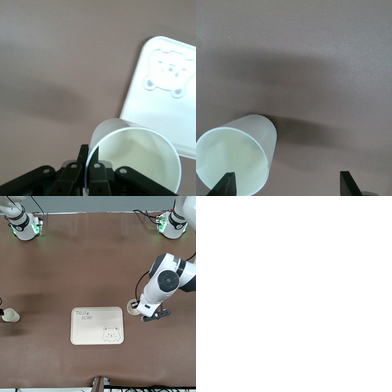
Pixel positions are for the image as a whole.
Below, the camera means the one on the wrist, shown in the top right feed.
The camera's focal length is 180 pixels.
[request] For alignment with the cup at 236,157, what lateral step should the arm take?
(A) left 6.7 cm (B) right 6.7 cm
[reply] (A) left 6.7 cm
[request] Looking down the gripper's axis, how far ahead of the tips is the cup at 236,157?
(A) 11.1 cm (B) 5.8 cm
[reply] (B) 5.8 cm
